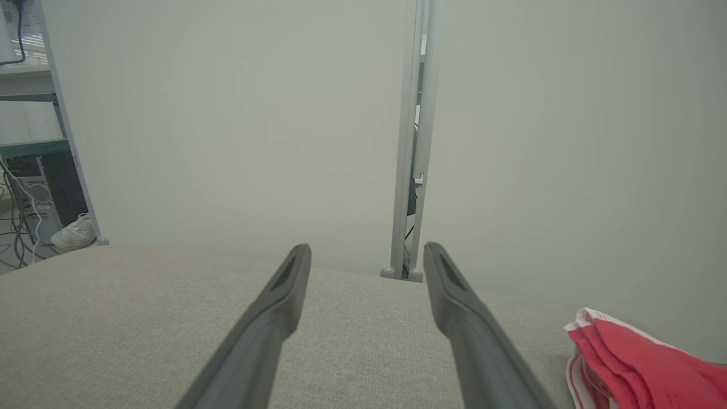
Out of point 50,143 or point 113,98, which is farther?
point 50,143

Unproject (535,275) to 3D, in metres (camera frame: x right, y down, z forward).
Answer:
(0.436, 0.125, 0.709)

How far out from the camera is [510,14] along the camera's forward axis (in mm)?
542

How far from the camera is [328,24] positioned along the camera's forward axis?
0.609 m

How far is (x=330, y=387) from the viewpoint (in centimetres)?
25.8

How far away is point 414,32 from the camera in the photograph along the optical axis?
1.931 feet

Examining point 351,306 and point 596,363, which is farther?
point 351,306

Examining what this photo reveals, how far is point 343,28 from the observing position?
606mm

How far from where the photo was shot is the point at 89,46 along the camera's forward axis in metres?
0.707

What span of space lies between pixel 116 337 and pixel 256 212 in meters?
0.513

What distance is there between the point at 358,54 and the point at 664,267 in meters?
0.864

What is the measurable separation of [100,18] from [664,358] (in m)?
1.220

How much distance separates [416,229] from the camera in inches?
29.14

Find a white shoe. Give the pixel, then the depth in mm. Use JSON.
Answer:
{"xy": [70, 233], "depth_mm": 1190}

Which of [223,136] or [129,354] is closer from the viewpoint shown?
[129,354]

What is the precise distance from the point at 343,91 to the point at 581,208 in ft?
2.001

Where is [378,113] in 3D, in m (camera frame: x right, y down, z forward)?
(0.034, -0.264, 0.651)

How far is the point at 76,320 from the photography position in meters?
0.329
